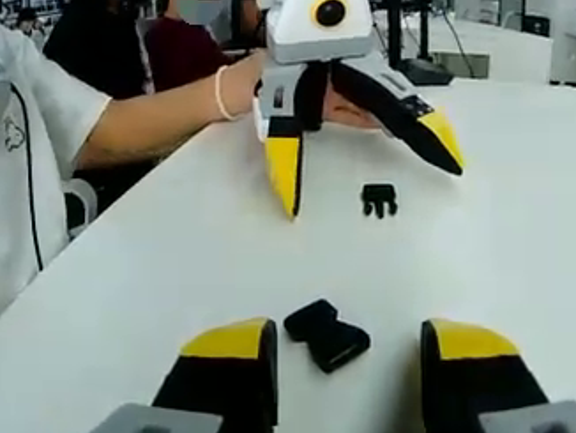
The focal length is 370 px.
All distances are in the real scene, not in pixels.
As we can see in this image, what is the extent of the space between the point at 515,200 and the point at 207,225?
196mm

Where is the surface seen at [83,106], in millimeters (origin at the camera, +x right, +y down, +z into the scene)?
(-257, -122, 397)

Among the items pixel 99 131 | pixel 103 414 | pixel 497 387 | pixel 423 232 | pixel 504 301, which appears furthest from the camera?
pixel 99 131

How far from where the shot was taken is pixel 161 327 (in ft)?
0.50

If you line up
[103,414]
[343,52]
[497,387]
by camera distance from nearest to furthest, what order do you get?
[497,387] → [103,414] → [343,52]

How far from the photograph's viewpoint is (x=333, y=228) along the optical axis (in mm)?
208

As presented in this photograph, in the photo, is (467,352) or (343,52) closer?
(467,352)

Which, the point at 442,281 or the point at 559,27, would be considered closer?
the point at 442,281

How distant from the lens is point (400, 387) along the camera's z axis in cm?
11.8

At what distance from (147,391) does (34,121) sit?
0.34m

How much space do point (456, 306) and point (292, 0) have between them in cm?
22.3

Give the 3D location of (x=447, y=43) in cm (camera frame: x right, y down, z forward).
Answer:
(85.7, -94.0, 173.9)

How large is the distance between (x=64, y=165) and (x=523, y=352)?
1.604 feet

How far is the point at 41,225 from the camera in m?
0.32

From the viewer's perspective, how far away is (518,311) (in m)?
0.14

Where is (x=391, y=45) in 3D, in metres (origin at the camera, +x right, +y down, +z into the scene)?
(0.271, -0.462, 0.902)

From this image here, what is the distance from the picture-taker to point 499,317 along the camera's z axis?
135 millimetres

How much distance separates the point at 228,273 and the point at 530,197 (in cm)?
19.7

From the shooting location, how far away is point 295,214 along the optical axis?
22.3cm

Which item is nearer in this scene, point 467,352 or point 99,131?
point 467,352

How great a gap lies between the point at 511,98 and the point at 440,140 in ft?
1.04

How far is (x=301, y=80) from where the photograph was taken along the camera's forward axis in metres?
0.26

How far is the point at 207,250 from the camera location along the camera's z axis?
200mm
